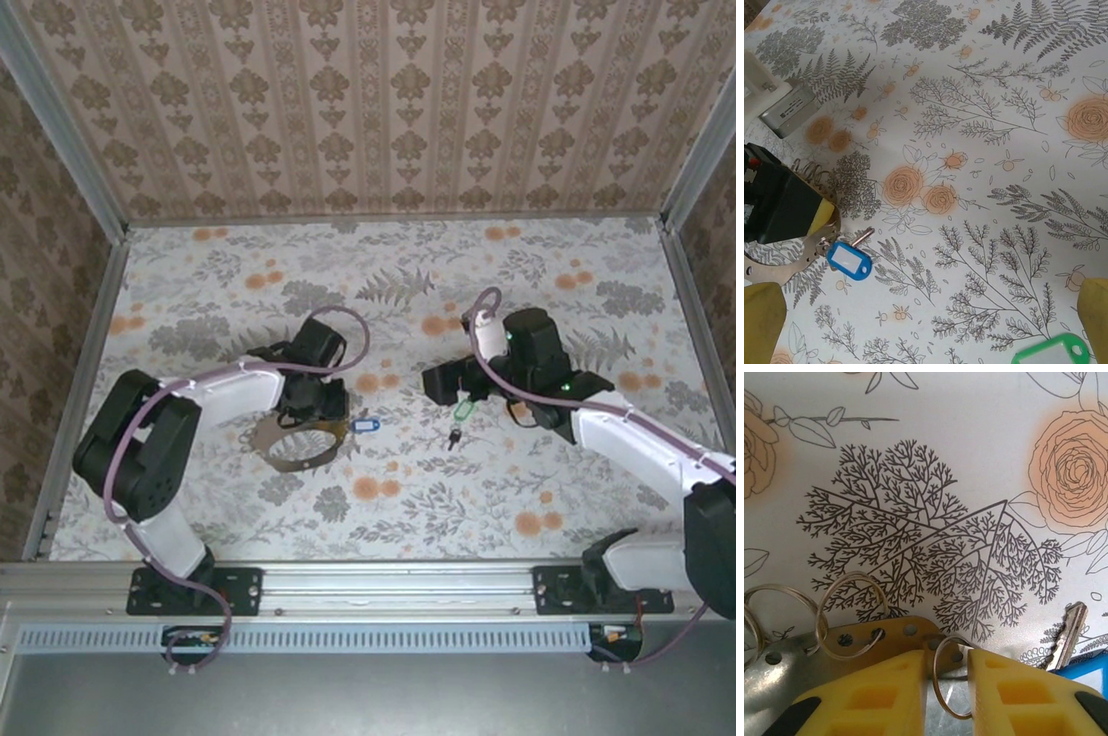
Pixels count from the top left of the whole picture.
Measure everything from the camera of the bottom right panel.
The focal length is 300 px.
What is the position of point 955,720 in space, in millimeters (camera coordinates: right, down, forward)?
(11, 60, 105)

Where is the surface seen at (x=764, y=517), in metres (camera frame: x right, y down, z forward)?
(-0.043, -0.010, 0.081)

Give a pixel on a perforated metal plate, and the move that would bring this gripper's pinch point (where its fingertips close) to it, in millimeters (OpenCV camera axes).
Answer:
(764,690), offset (-55, 6, -3)

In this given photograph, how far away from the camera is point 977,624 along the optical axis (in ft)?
0.33

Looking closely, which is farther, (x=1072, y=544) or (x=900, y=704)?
(x=1072, y=544)

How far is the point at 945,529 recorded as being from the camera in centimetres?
9.1

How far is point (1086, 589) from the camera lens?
10.6 centimetres

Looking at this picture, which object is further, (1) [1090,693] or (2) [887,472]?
(2) [887,472]

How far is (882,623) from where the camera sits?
93 millimetres

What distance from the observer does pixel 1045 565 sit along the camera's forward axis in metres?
0.10

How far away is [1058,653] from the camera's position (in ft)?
0.35

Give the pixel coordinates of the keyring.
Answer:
(940, 675)

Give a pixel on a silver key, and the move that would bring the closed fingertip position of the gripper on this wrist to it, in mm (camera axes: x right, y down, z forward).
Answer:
[1068,633], offset (47, -4, 14)

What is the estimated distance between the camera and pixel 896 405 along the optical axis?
8.2 cm

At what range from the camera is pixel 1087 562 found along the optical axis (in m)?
0.10

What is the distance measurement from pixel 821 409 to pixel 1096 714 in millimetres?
95

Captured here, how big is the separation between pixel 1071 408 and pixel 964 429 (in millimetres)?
37

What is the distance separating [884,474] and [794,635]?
0.05 metres

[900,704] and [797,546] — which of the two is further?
[797,546]

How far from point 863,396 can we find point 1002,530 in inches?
2.22

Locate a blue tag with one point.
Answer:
(1098, 672)
